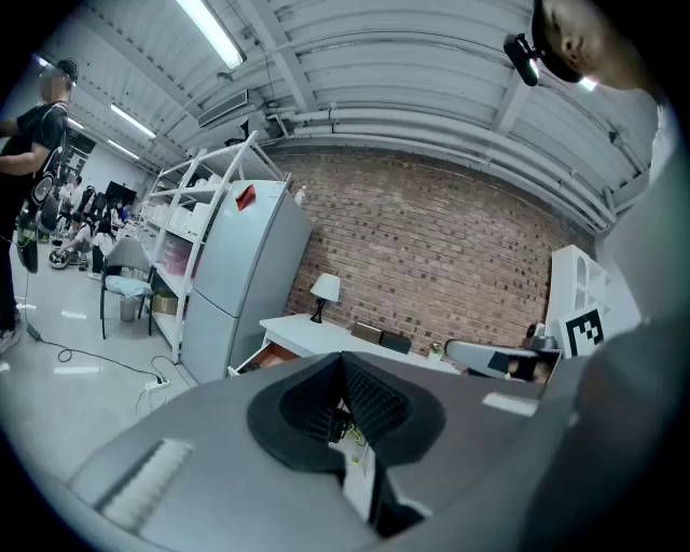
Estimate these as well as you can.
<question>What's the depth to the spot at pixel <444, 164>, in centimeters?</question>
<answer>133.1</answer>
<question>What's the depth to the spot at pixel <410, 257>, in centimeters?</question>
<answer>126.1</answer>
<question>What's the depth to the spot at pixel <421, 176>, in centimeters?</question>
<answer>135.6</answer>
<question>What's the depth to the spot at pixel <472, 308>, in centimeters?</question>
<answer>109.3</answer>
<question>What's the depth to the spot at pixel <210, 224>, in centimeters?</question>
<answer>101.6</answer>
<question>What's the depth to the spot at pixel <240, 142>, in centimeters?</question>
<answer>111.6</answer>
